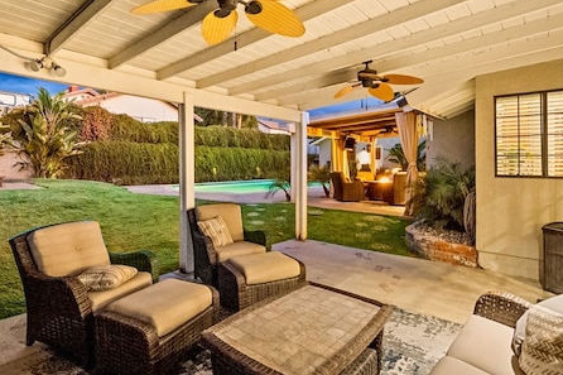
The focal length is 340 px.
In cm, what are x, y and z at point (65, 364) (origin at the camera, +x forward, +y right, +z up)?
(259, -175, -143)

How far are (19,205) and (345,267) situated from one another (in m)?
6.72

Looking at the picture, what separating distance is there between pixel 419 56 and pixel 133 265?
13.6ft

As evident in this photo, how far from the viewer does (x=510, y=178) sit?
5185mm

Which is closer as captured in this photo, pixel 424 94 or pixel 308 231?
pixel 424 94

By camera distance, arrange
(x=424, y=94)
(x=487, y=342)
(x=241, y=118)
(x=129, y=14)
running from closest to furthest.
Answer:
(x=487, y=342), (x=129, y=14), (x=424, y=94), (x=241, y=118)

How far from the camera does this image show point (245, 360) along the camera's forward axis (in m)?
1.77

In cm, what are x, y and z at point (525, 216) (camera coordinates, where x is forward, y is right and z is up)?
(505, 347, -43)

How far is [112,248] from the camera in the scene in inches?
244

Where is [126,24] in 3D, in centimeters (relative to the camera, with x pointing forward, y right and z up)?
(330, -148, 154)

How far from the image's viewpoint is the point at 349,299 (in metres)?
2.68

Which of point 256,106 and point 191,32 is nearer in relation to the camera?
point 191,32

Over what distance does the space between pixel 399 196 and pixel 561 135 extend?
7171mm

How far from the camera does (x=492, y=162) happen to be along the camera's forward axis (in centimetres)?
534

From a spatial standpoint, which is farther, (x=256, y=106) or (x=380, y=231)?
(x=380, y=231)

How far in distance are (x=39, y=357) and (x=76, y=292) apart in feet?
2.55

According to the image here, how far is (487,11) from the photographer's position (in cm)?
332

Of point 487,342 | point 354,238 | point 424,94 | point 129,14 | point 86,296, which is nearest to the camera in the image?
point 487,342

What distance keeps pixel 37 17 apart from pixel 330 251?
207 inches

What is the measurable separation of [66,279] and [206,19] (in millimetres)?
2231

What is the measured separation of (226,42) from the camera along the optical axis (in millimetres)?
3864

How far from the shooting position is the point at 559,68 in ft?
15.8

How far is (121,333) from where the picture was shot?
2.28 m
